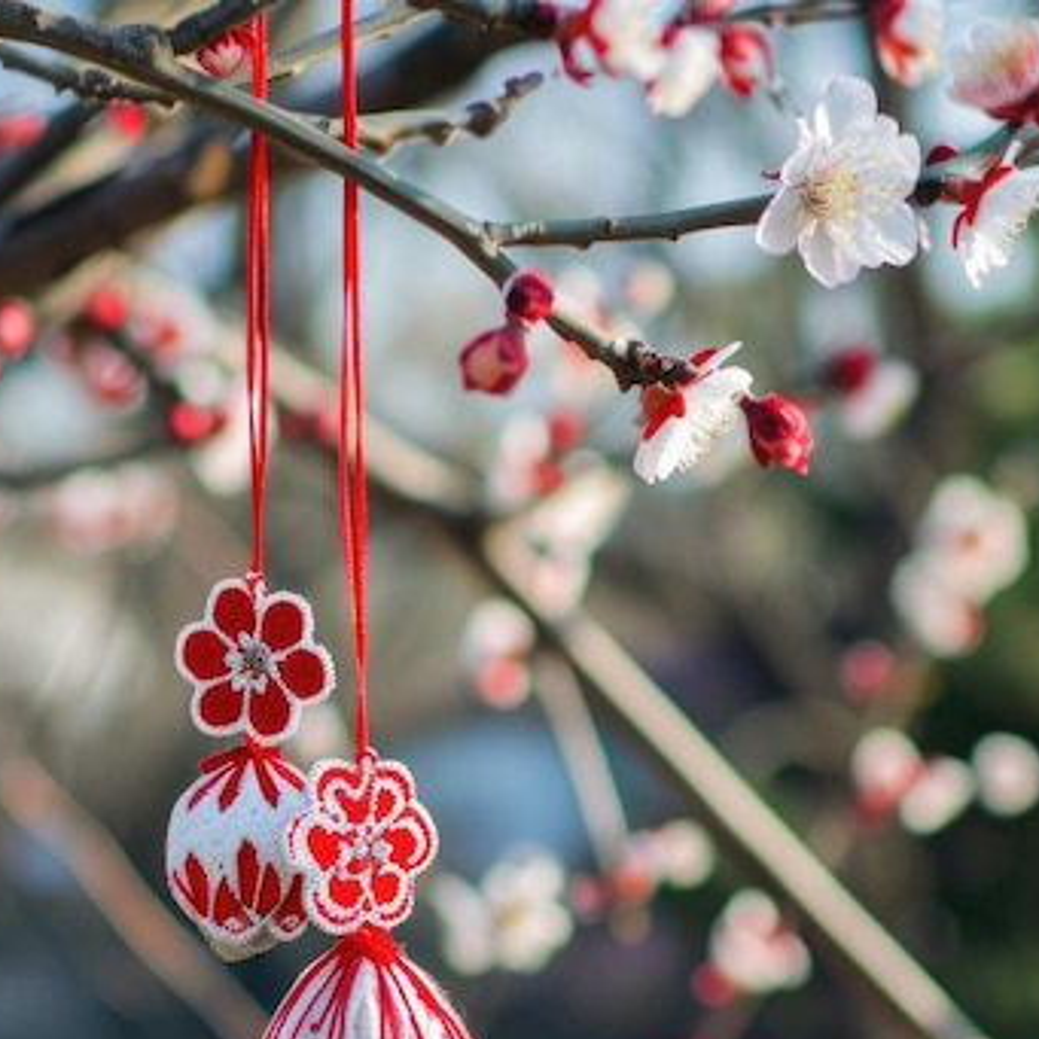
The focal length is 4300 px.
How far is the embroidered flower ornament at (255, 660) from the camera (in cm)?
74.6
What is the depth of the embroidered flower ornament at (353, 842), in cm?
73.4
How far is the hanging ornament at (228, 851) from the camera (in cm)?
74.0
